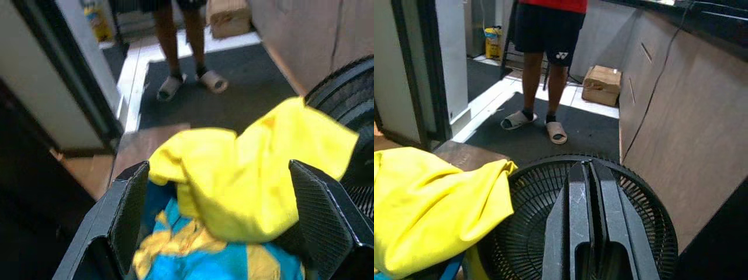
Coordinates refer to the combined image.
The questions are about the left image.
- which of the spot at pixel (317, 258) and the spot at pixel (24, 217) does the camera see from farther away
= spot at pixel (24, 217)
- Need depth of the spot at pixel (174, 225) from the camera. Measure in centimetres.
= 44.7
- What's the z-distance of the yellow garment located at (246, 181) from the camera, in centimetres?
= 33.8
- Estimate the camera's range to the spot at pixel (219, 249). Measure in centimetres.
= 39.0
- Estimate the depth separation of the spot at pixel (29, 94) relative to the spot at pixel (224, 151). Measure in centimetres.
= 57.8
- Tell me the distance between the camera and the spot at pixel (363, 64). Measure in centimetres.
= 34.2
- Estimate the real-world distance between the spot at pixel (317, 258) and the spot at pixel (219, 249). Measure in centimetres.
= 33.6
